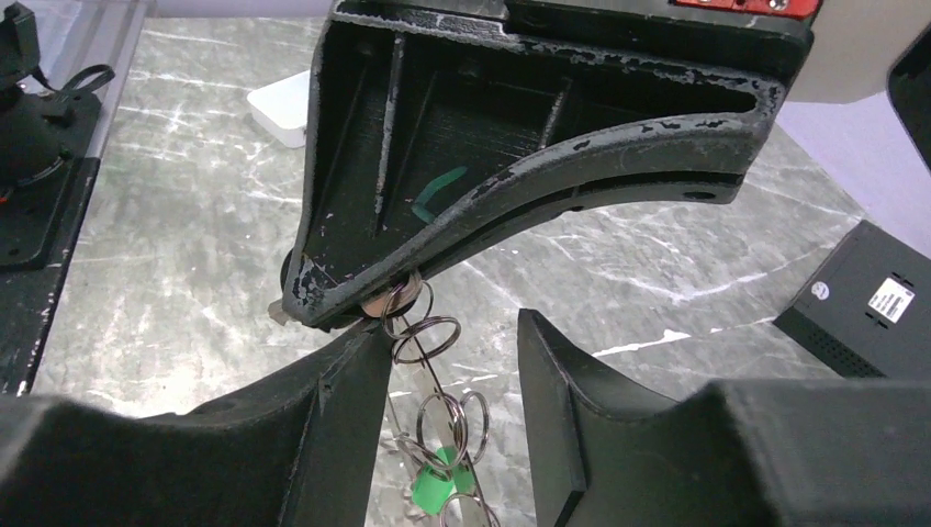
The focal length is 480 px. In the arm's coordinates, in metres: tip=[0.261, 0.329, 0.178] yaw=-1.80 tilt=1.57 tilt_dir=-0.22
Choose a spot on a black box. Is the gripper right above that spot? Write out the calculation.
Black box: pixel (854, 317)
Where the gripper would land: (455, 321)
Gap right in the picture ≈ 0.315 m
Gap up in the picture ≈ 0.120 m
Picture right, in the arm's axes = (cos(yaw), sin(yaw)) = (cos(-1.80), sin(-1.80)) = (-0.227, -0.974)
Picture up, in the arm's axes = (-sin(yaw), cos(yaw)) = (0.974, -0.227)
Move = gap right * picture right + gap up * picture up = 0.315 * (-0.227, -0.974) + 0.120 * (0.974, -0.227) = (0.045, -0.334) m
New position = tip + move = (0.261, 0.329) + (0.045, -0.334) = (0.306, -0.005) m
Distance to move = sqrt(0.045^2 + (-0.334)^2) = 0.337 m
Lined up (within 0.02 m)? 0.337 >= 0.02, so no
